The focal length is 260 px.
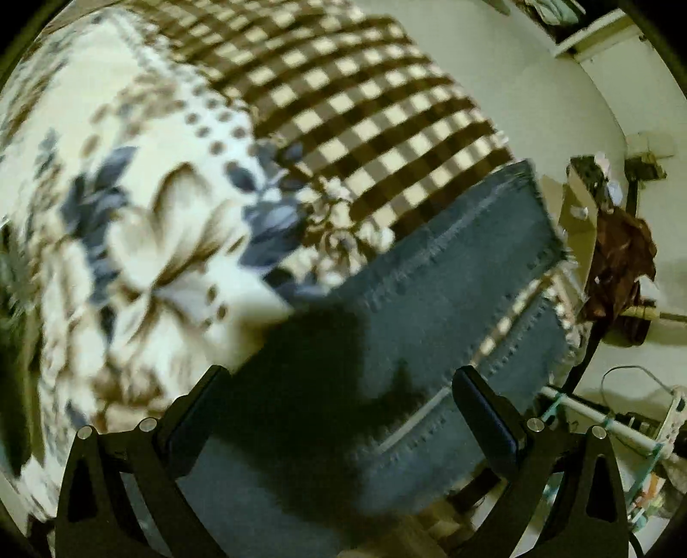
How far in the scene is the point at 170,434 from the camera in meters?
0.06

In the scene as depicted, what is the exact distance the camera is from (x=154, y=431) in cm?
6.1

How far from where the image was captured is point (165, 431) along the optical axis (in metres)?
0.06
